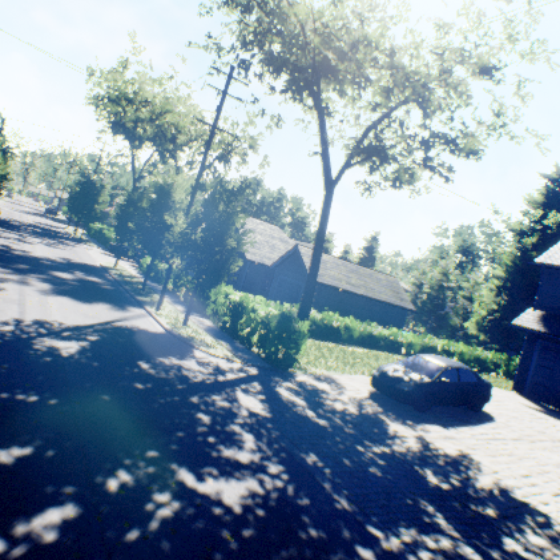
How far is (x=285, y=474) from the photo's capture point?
8.56m

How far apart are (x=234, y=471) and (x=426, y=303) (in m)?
72.3

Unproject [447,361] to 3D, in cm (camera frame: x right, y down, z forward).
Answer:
(613, 291, 1723)

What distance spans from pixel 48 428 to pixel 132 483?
6.05 ft

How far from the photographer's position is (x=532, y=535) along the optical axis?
385 inches

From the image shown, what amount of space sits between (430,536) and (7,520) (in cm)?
674

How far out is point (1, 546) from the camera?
15.2 ft

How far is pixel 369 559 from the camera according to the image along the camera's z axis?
6910 millimetres

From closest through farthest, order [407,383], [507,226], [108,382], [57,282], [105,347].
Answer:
1. [108,382]
2. [105,347]
3. [407,383]
4. [57,282]
5. [507,226]

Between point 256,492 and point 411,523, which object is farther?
point 411,523

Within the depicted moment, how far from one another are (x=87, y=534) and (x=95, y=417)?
3.07 m

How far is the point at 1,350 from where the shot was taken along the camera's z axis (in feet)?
31.0

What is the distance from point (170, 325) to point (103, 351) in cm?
560

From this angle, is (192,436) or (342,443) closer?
(192,436)

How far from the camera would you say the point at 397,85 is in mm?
21715

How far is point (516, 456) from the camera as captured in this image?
13895 millimetres

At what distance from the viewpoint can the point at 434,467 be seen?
11702 mm

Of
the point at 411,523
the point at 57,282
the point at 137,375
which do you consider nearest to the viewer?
the point at 411,523

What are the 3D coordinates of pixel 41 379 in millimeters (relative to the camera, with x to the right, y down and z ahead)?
(-5047, 2078, 8743)

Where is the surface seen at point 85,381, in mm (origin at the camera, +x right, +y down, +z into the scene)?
(-4407, 2241, 9445)

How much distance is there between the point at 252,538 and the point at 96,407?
397 cm

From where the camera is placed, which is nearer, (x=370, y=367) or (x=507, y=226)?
(x=370, y=367)

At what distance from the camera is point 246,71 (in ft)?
69.1
